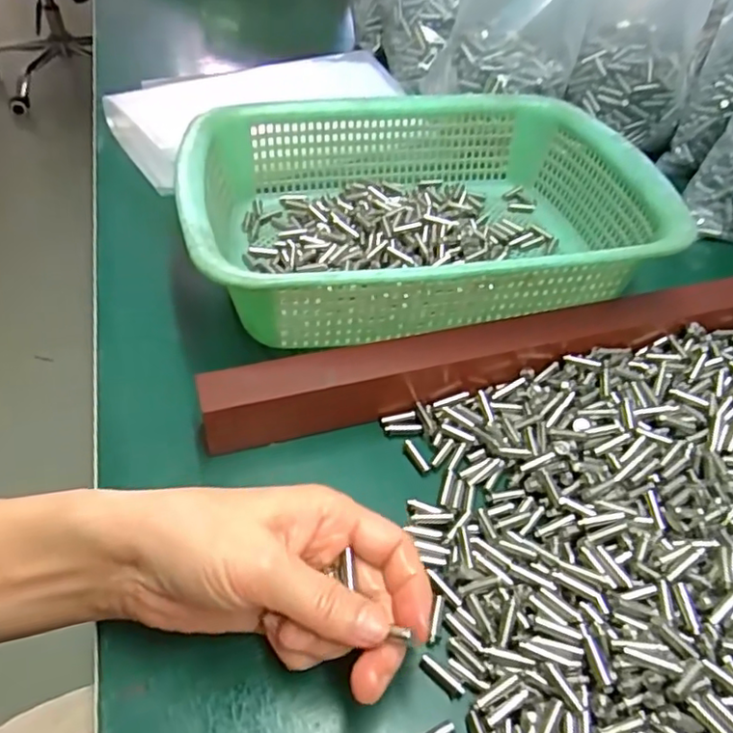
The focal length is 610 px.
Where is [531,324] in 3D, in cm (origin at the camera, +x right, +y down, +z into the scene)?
(9.8, -2.5, 36.2)

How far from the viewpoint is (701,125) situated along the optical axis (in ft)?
1.762

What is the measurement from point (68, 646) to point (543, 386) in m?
0.408

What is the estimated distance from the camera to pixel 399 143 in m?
0.488

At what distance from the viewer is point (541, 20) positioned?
0.546 meters

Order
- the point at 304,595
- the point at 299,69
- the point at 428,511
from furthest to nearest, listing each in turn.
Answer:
the point at 299,69
the point at 428,511
the point at 304,595

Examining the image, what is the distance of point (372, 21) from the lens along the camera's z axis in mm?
725

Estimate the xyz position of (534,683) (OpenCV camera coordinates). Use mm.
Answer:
(68, 128, 248)

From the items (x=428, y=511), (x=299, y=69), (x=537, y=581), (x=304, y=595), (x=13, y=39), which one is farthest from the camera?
(x=13, y=39)

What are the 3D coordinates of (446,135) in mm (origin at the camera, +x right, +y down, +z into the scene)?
(64, -185, 489)

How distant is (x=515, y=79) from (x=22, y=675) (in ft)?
2.019

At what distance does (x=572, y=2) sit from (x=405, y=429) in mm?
435

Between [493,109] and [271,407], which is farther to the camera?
[493,109]

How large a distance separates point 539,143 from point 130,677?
17.99 inches

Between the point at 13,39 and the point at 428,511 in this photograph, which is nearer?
the point at 428,511

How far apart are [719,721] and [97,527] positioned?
9.58 inches

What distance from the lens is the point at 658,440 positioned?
0.330 metres

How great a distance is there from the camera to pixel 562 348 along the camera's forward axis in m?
0.361

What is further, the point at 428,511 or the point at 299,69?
the point at 299,69

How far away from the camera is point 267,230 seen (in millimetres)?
458

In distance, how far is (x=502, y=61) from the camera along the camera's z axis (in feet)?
1.732

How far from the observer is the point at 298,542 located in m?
0.236

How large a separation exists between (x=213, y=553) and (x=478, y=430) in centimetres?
17.0
